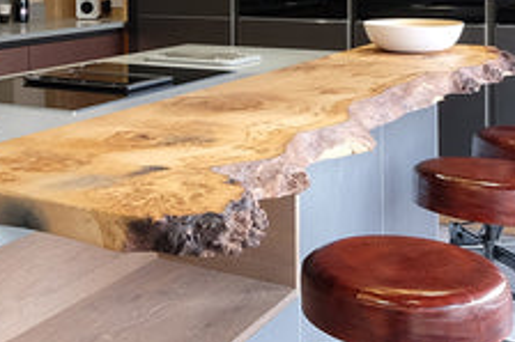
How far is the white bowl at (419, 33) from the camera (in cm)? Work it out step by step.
Edge pixels: (366, 35), (461, 35)
Physical size ~ 30.5 cm
Size in pixels = 461 - 366 = 95 px
Focal length ~ 860 px
Distance = focal length * physical size / size in pixels = 860 * 30.5 / 95 = 276.1 cm
